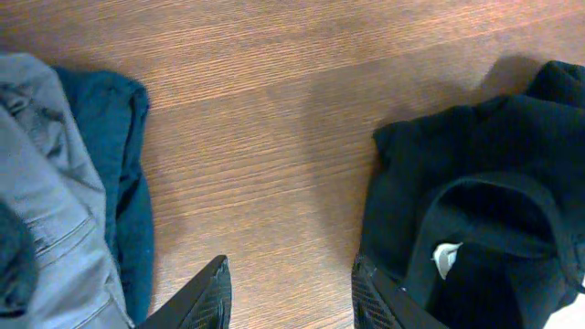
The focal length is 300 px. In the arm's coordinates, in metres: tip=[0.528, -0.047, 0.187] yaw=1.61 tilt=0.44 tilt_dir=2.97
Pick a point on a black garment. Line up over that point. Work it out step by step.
Black garment: at (492, 153)
Spot straight below the gripper: (272, 194)
Offset right in the picture ≈ 0.195 m
Offset up in the picture ≈ 0.041 m
Picture right, in the arm's axes = (cos(yaw), sin(yaw)) = (cos(1.61), sin(1.61)) = (-0.039, 0.999)
Picture up, in the arm's axes = (-sin(yaw), cos(yaw)) = (-0.999, -0.039)
Move = offset right × picture right + offset up × picture up = 0.195 × (-0.039, 0.999) + 0.041 × (-0.999, -0.039) = (-0.049, 0.193) m
Goal = tip + move = (0.528, -0.047) + (-0.049, 0.193) = (0.479, 0.146) m
Length of the move = √((-0.049)² + 0.193²) = 0.199 m
Lined up before the move (within 0.02 m)? 0.199 ≥ 0.02, so no
